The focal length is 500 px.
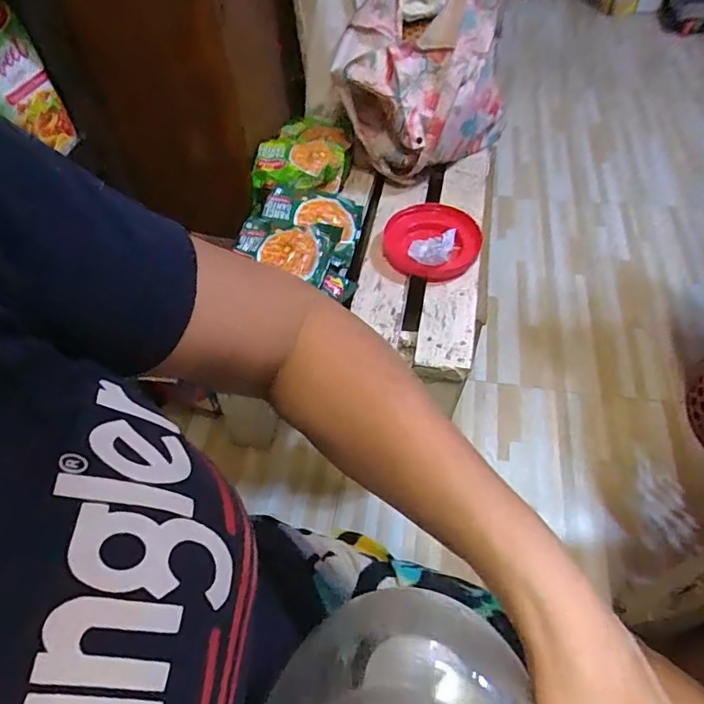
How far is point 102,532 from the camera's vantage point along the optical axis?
16.2cm

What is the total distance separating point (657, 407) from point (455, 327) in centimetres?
52.2

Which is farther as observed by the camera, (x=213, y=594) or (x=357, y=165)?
(x=357, y=165)

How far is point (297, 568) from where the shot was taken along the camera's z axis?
355 millimetres

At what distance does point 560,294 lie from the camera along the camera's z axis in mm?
1187

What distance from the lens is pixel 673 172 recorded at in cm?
141.4

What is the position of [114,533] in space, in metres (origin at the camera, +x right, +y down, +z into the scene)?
(-0.077, 0.058, 0.163)

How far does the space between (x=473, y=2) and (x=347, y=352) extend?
719mm

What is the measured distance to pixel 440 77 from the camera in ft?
2.532

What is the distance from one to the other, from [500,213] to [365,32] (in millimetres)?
606

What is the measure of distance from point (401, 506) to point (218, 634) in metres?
0.123

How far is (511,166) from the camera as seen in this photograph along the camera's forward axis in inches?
58.92

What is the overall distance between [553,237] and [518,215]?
10.3cm

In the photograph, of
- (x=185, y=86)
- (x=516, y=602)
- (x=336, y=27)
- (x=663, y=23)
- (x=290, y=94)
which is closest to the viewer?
(x=516, y=602)

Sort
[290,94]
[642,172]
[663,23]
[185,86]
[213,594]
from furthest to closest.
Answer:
[663,23] > [642,172] > [290,94] > [185,86] > [213,594]

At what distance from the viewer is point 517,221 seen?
4.098 ft

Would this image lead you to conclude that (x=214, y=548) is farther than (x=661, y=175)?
No

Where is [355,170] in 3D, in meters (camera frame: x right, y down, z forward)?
(0.006, -0.323, 0.895)

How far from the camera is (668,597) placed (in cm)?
59.3

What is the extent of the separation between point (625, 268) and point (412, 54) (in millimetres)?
711

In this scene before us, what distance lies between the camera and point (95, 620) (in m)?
0.152

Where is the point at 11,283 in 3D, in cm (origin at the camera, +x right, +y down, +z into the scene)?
(-11.2, -2.2, 16.6)

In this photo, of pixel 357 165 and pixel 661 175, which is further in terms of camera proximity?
pixel 661 175
